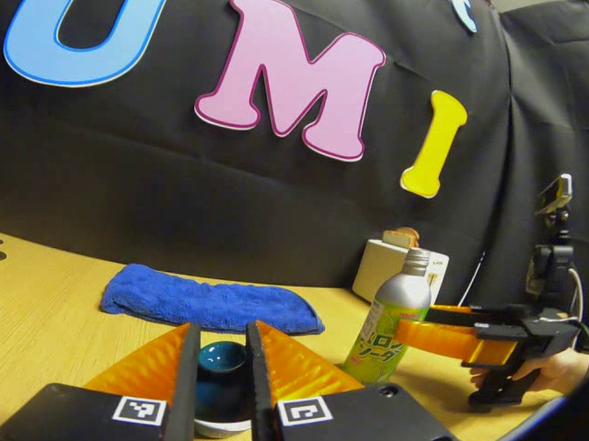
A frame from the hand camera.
I need to know if point <42, 176> is closer than 20 cm to the camera.
=> No.
I need to know if point <260, 20> is closer than 100 cm to the camera.
=> Yes.
I need to know if point <377, 233> is closer than 90 cm to the camera.
=> Yes.
I need to know if point <330, 47> is closer than 90 cm to the camera.
=> Yes.
I need to know if point <68, 69> is closer than 70 cm to the camera.
=> Yes.
